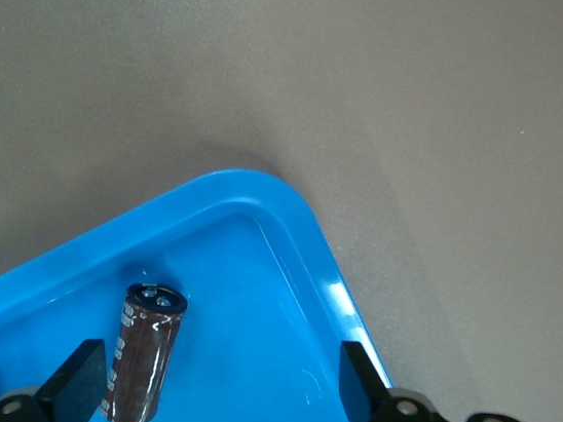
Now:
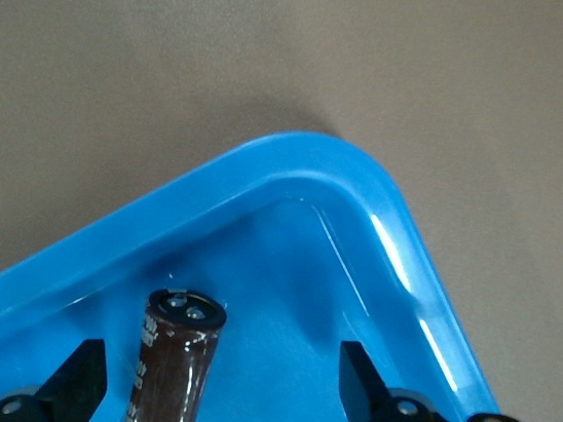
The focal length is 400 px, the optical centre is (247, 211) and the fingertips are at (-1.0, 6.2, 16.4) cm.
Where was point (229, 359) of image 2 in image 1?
[190, 336]
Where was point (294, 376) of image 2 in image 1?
[243, 351]
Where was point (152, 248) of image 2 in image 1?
[130, 252]
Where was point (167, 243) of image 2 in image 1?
[141, 249]
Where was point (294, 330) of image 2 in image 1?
[242, 315]
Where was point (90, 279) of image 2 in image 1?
[79, 277]
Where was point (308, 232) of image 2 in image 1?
[253, 240]
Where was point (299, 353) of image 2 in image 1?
[247, 334]
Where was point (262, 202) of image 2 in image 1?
[216, 217]
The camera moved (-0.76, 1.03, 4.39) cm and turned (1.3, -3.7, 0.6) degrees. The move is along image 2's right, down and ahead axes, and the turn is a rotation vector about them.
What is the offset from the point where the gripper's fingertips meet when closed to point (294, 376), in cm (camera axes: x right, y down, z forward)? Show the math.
Same point in image 1: (243, 351)
Lens distortion: small
Without the rotation = (243, 351) rotated by (-1.3, 3.7, -0.6) degrees = (270, 361)
Parallax in x = 270 - 294 = -24 px
Pixels from centre = 270 - 247 = 23 px
Depth = (focal length * move right - pixels from centre * move ahead) / parallax = (400 * (-0.76) - 23 * 4.39) / (-24) = (-304 - 100.97) / (-24) = -404.97 / (-24) = 16.9 cm
Right of the camera = (x - centre x) * depth / focal length = (294 - 247) * 16.9 / 400 = 2.0 cm
Down from the camera = (y - centre y) * depth / focal length = (376 - 211) * 16.9 / 400 = 7.0 cm
Offset = (right, down, depth) - fingertips = (2.0, 7.0, 16.9) - (-1.0, 6.2, 16.4) = (3.0, 0.8, 0.5) cm
Between the fingers? maybe
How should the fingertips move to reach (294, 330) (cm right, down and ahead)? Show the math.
Same point in image 1: (242, 315)
Lens distortion: small
Without the rotation = (242, 315) rotated by (-1.3, 3.7, -0.6) degrees = (269, 325)
Parallax in x = 269 - 294 = -25 px
Pixels from centre = 269 - 247 = 22 px
Depth = (focal length * move right - pixels from centre * move ahead) / parallax = (400 * (-0.76) - 22 * 4.39) / (-25) = (-304 - 96.58) / (-25) = -400.58 / (-25) = 16.0 cm
Right of the camera = (x - centre x) * depth / focal length = (294 - 247) * 16.0 / 400 = 1.9 cm
Down from the camera = (y - centre y) * depth / focal length = (330 - 211) * 16.0 / 400 = 4.8 cm
Offset = (right, down, depth) - fingertips = (1.9, 4.8, 16.0) - (-1.0, 6.2, 16.4) = (2.9, -1.4, -0.4) cm
Between the fingers? maybe
